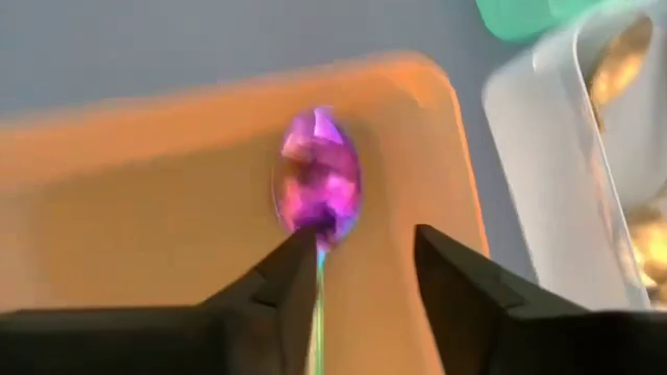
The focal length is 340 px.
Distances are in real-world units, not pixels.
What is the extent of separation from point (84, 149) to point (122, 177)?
0.76 inches

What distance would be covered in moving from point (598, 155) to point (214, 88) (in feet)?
0.605

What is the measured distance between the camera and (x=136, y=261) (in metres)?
0.156

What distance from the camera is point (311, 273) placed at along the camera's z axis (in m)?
0.079

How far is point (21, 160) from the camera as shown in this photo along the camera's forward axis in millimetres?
146

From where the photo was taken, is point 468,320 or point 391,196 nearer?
point 468,320

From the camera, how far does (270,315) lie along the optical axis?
5.7 centimetres

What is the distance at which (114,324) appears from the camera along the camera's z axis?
3.6 centimetres

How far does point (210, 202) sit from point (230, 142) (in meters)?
0.031

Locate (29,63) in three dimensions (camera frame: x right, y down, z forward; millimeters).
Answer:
(-135, -55, 150)

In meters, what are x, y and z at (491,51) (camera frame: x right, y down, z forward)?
(0.098, -0.084, 0.209)

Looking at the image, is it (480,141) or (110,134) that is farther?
(480,141)

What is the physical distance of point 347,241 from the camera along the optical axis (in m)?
0.183

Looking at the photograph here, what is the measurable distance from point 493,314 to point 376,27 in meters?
0.171

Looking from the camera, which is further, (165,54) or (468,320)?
(165,54)

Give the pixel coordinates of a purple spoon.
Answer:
(317, 182)

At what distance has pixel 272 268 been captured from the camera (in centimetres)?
7.5

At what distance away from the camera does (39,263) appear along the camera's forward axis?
0.478 feet
